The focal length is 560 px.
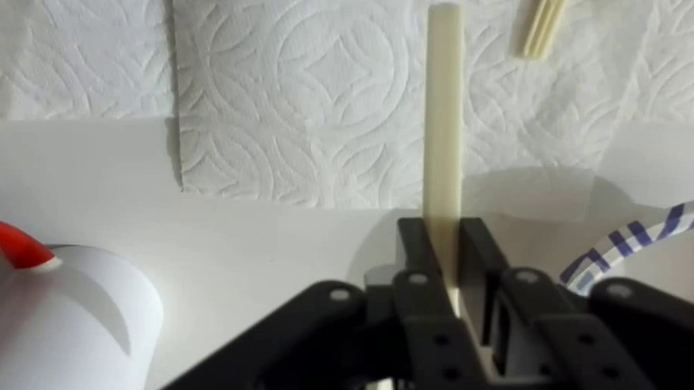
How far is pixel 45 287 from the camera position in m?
0.23

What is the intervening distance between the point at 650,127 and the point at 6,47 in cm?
26.5

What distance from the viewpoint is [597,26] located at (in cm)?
21.8

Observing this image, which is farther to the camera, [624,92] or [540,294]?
[624,92]

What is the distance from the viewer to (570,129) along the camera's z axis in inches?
9.38

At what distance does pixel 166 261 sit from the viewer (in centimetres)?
26.6

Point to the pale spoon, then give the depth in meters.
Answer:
[443,95], 0.157 meters

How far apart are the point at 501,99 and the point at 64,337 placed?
0.646ft

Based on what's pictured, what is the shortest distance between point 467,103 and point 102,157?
0.514 feet

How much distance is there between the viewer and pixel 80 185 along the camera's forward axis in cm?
24.5

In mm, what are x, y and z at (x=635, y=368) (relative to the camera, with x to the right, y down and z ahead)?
(47, 28, 91)

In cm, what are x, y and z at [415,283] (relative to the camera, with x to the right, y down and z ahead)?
(1.5, 2.0, 12.7)

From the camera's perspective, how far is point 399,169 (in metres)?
0.24

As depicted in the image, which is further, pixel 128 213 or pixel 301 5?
pixel 128 213

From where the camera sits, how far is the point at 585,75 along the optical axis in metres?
0.23

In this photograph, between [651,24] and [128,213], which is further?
[128,213]

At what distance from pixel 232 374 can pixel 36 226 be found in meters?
0.20

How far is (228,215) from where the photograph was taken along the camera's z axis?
0.26 m
